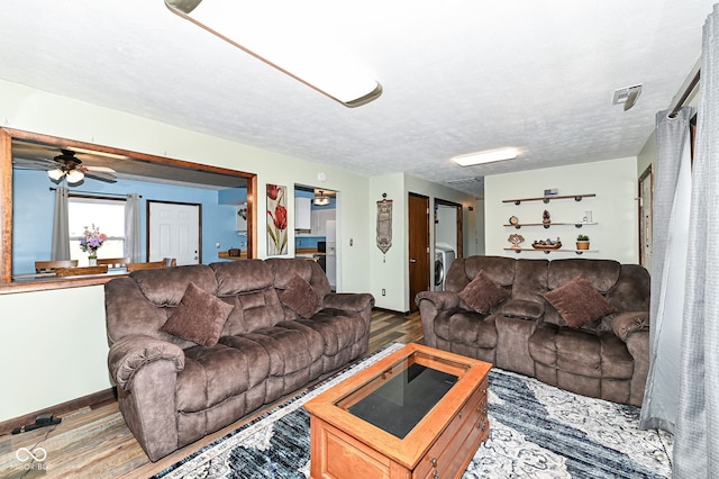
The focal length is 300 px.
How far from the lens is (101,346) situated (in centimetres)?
259

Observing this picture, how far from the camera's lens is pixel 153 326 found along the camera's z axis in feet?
7.53

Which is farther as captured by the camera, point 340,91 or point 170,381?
point 340,91

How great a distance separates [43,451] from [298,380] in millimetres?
1627

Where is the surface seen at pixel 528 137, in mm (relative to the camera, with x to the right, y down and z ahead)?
(1912, -1150, 3404)

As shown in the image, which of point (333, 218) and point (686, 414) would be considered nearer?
point (686, 414)

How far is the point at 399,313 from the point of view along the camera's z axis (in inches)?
207

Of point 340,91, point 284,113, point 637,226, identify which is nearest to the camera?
point 340,91

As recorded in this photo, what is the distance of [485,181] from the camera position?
5.55m

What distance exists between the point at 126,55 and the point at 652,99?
386cm

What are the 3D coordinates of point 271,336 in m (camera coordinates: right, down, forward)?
(-0.75, 0.83, 2.56)

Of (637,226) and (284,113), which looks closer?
(284,113)

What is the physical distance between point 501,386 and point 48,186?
22.0ft

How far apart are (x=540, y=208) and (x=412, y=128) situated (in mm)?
3187

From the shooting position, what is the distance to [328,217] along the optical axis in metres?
7.34

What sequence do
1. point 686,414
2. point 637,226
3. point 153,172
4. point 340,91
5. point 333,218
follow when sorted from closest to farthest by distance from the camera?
1. point 686,414
2. point 340,91
3. point 637,226
4. point 153,172
5. point 333,218

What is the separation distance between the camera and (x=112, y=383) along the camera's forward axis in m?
2.62

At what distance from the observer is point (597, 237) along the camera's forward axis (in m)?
4.58

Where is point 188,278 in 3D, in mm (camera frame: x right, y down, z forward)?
(-1504, 340, 2643)

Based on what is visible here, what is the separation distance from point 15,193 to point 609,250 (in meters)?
8.86

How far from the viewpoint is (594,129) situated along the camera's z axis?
10.3ft

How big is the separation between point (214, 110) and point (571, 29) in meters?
2.63

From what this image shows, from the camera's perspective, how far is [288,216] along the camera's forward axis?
4125 mm
